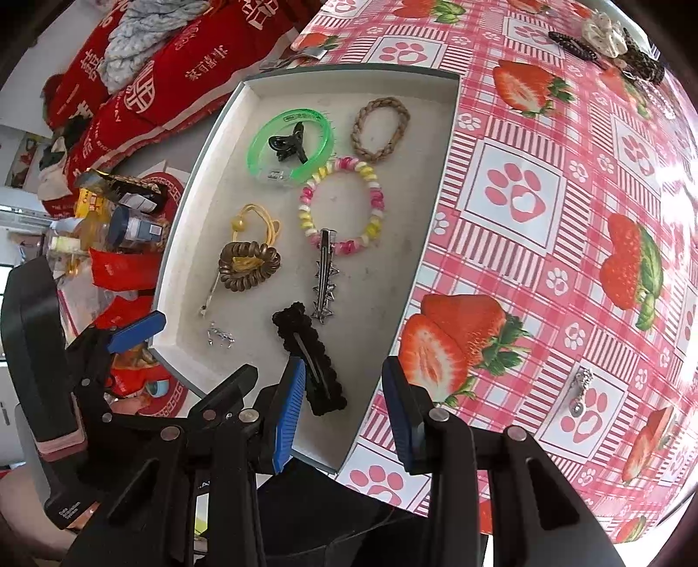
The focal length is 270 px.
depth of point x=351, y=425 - 0.175 metres
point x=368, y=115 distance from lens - 0.179 metres
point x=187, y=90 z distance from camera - 0.735 metres
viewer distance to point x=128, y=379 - 0.385 metres
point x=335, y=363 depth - 0.182 metres
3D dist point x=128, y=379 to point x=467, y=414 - 0.557 metres
